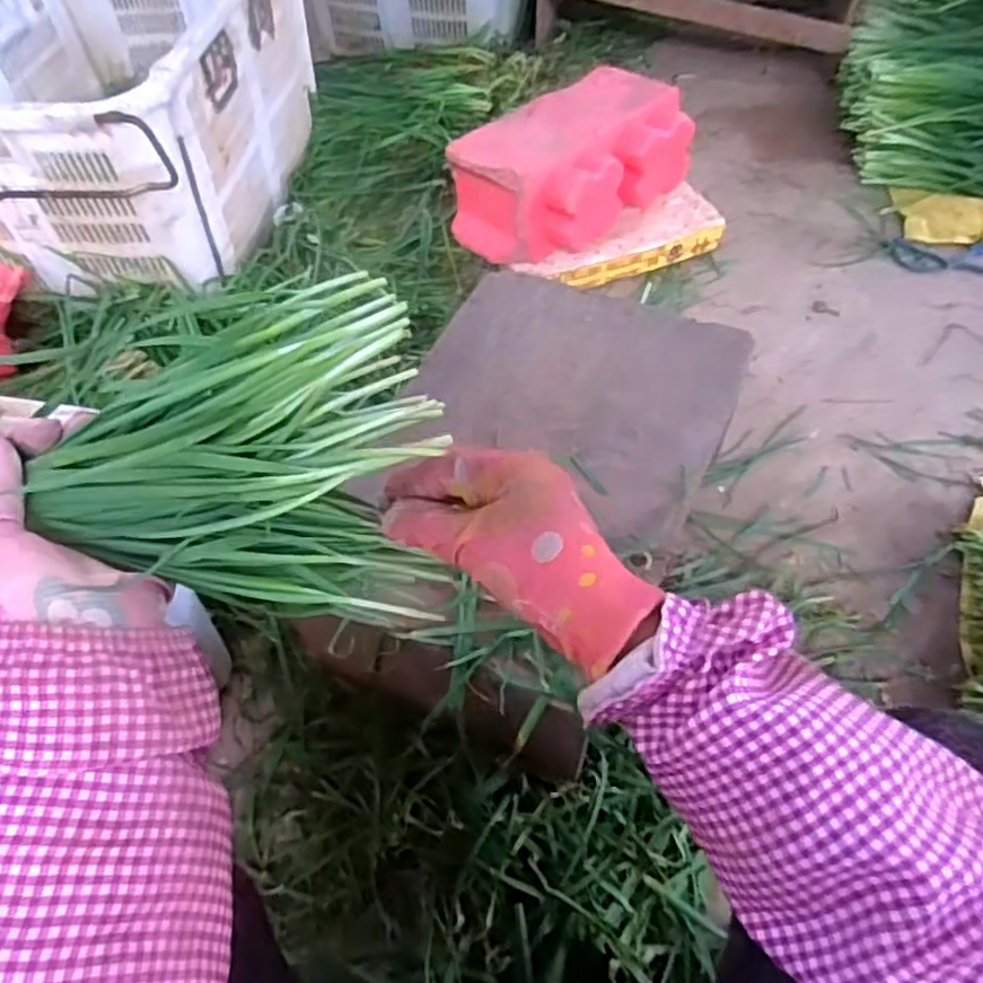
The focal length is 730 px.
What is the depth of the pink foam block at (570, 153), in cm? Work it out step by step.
Endpoints: (454, 236), (690, 117)
True size ≈ 38.8 cm
Size in pixels = √((690 − 454)² + (236 − 117)²) = 264 px
Depth = focal length × true size / size in pixels = 730 × 38.8 / 264 = 107.3 cm
